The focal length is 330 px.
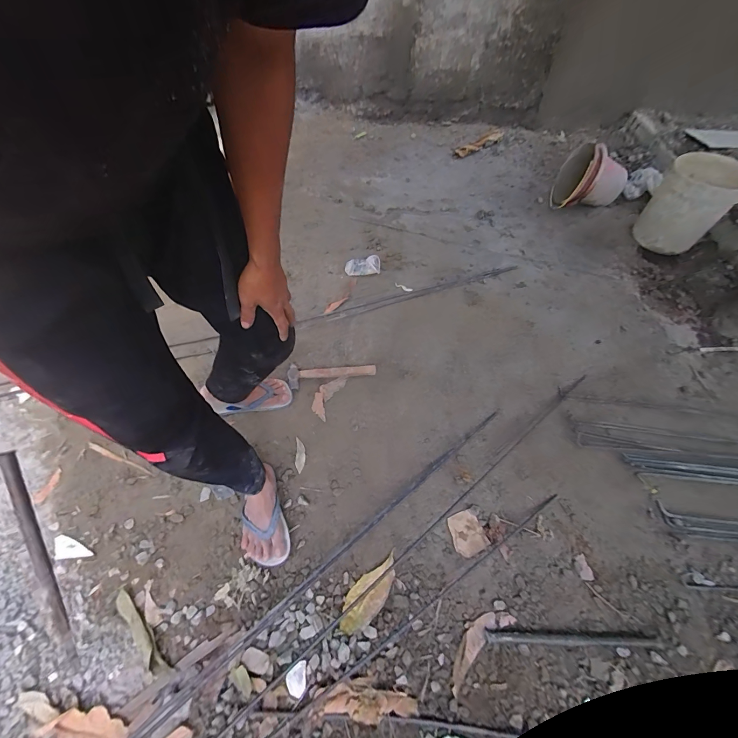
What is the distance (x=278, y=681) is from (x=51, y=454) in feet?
2.93

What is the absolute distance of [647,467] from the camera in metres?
1.00

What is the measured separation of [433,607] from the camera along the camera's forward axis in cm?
80.9

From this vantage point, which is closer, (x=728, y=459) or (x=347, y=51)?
(x=728, y=459)

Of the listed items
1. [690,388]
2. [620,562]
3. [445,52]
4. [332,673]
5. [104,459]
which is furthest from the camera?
[445,52]

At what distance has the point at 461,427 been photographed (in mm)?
1086

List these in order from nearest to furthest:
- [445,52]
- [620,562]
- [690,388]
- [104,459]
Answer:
[620,562], [104,459], [690,388], [445,52]

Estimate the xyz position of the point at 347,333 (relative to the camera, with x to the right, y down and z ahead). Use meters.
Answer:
(-0.084, -0.138, 1.294)

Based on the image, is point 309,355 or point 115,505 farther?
point 309,355

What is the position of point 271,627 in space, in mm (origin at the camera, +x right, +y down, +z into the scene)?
(-224, 592, 766)

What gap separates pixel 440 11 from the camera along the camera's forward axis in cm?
188.6

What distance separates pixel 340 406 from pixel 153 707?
0.79 meters

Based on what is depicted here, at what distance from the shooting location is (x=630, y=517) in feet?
3.08

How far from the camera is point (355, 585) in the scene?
0.83 metres

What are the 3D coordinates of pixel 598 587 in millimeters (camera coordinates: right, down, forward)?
(582, 555, 849)

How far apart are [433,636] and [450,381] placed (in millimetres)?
709

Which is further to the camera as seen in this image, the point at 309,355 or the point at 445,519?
the point at 309,355

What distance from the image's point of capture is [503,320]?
1339 mm

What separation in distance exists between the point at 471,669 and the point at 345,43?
299.6 centimetres

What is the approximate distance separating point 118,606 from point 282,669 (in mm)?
396

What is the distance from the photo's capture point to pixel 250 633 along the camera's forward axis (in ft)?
2.47

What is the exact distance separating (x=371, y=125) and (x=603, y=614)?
8.968 ft

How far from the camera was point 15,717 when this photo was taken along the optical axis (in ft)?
2.18
